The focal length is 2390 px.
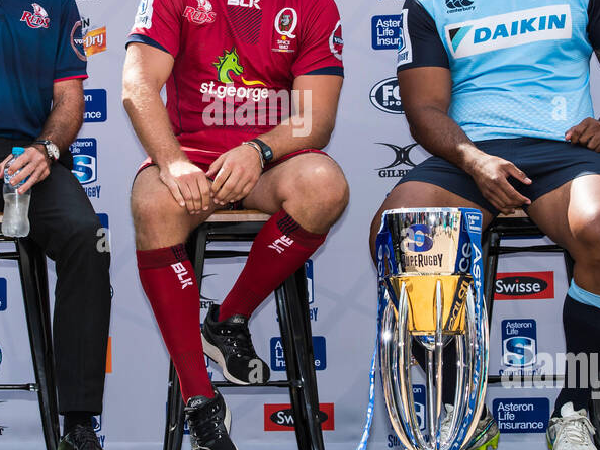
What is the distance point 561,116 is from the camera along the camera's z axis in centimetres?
718

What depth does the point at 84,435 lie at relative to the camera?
6.04 m

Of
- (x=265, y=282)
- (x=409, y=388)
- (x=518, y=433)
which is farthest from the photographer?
(x=518, y=433)

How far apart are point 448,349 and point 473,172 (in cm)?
70

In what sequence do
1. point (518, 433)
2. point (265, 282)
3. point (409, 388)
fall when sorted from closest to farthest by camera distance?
point (409, 388)
point (265, 282)
point (518, 433)

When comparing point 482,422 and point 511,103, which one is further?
point 511,103

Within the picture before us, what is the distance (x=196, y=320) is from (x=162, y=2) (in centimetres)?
113

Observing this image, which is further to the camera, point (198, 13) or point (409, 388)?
point (198, 13)

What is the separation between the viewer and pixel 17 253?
7062 mm

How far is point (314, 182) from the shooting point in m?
6.65

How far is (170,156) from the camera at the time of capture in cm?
668

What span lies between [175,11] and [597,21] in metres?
1.32

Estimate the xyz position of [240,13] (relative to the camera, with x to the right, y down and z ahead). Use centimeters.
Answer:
(-18, -64, 724)

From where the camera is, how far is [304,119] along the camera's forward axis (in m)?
6.97

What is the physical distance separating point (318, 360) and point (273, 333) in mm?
267

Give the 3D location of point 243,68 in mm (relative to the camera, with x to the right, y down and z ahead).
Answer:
(-171, -473, 7195)

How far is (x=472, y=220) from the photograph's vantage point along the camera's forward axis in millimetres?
5291

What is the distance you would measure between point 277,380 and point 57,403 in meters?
0.77

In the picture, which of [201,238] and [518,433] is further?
[518,433]

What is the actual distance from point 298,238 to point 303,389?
0.59 m

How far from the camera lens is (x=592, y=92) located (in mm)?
8729

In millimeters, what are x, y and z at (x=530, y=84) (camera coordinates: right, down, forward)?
(701, -427, 7258)

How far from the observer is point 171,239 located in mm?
6545
